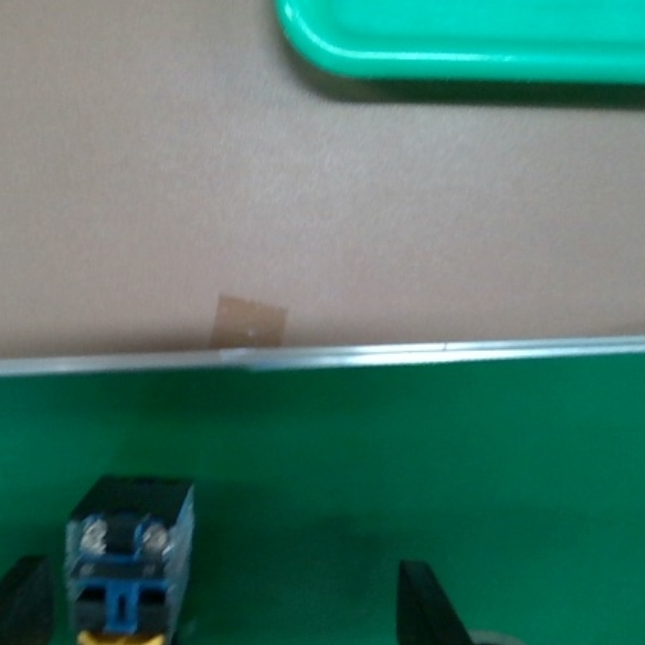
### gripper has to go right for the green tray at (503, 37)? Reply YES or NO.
YES

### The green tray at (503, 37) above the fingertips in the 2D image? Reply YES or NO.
YES

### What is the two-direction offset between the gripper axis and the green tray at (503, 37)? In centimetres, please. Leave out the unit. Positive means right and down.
10.1, -17.5

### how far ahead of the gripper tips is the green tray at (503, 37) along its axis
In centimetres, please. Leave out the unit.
7.9

